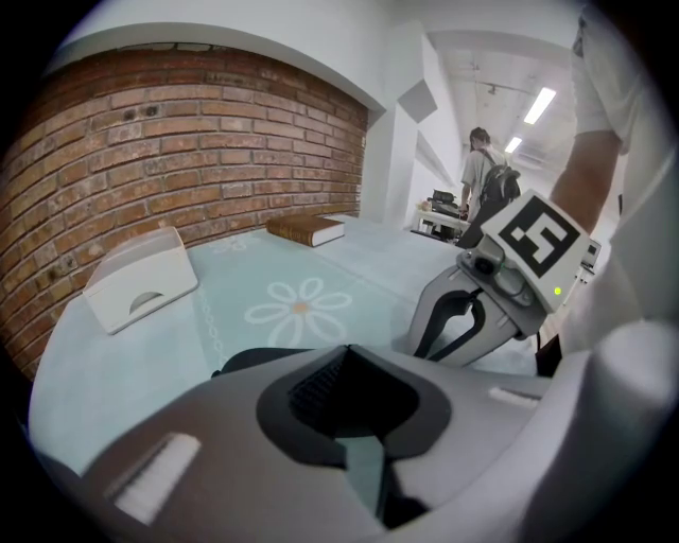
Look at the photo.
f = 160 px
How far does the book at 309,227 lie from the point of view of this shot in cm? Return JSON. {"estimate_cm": 44.6}
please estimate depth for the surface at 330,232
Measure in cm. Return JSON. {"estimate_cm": 47.1}
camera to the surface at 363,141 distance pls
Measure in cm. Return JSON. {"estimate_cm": 84.6}
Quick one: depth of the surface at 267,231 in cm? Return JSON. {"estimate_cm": 52.4}
